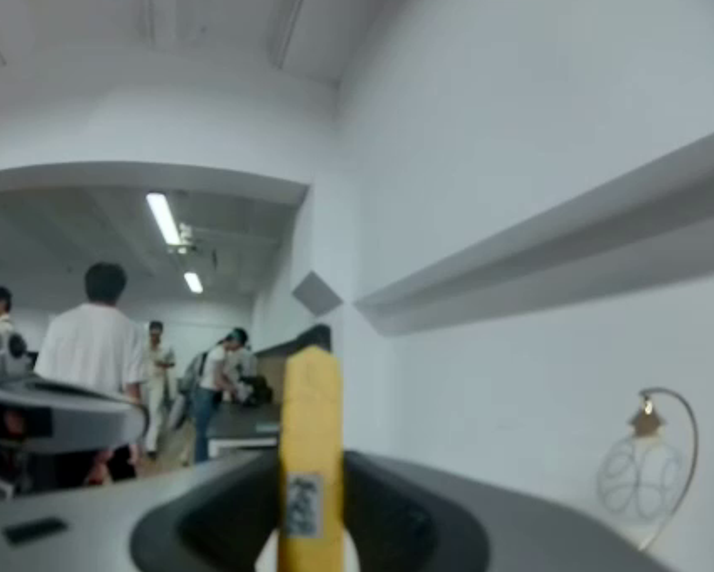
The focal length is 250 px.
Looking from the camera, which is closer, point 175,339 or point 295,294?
point 295,294

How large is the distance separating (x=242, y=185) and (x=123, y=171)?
0.67 metres

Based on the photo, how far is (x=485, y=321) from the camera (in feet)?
2.31

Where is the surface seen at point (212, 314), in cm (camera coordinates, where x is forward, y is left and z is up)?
(576.8, 373.0, -65.3)

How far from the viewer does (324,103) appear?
63.45 inches

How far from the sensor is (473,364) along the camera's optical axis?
0.71 m

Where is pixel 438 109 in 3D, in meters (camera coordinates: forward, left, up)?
(0.725, -0.264, 0.548)

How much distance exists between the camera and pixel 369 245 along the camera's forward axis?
105.9 cm

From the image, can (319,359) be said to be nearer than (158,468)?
Yes

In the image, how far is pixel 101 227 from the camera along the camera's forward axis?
316.0cm

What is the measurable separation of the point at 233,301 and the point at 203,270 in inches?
57.67

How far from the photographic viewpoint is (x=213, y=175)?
1169 millimetres

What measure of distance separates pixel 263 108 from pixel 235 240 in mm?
2444

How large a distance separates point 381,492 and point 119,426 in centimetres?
15.9

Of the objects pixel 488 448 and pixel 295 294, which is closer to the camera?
pixel 488 448

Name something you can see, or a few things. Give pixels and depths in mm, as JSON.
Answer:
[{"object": "yellow utility knife", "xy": [309, 478], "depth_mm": 87}]

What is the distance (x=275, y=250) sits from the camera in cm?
387.1

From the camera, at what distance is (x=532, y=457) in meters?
0.48
